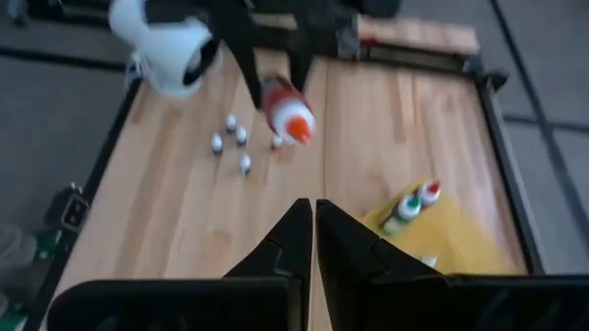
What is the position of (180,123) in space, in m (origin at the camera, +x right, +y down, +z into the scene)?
(-0.215, -0.080, 0.578)

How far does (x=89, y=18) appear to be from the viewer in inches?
25.82

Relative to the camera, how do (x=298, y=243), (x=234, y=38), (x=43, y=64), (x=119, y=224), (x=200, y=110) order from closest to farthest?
(x=298, y=243), (x=234, y=38), (x=119, y=224), (x=200, y=110), (x=43, y=64)

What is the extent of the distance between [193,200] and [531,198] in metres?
1.805

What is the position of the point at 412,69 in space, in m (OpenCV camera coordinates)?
(0.276, -0.224, 0.725)

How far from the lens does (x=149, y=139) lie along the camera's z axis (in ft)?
1.816

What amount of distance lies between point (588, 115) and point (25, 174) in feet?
10.377

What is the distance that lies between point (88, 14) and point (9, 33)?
5.232 feet

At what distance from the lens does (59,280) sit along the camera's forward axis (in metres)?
0.431

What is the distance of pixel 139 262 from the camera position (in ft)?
1.496

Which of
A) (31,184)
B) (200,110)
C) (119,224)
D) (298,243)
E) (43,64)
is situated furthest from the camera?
(43,64)

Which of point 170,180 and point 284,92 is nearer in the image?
point 284,92

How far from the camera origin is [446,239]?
533 millimetres

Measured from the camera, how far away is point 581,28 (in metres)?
2.484

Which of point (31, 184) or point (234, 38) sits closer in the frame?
point (234, 38)

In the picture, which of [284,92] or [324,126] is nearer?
[284,92]

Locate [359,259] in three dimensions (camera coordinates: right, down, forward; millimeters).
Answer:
(14, 20, 66)

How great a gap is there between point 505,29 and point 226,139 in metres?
2.695

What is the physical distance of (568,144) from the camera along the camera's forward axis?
6.106ft

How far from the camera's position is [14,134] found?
4.607 feet

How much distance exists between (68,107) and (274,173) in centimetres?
148.5

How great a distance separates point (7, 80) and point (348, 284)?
2.140 meters

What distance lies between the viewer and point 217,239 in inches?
19.14
